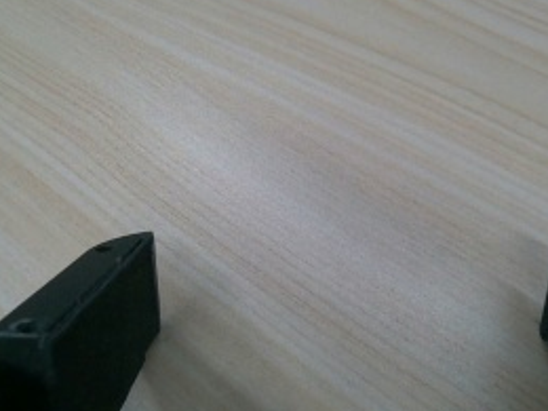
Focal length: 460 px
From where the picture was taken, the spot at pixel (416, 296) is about 102 mm away.
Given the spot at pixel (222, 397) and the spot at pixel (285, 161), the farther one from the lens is the spot at pixel (285, 161).
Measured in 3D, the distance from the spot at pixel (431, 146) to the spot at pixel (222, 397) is 82 mm.
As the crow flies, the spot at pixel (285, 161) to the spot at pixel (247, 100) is 24 mm.
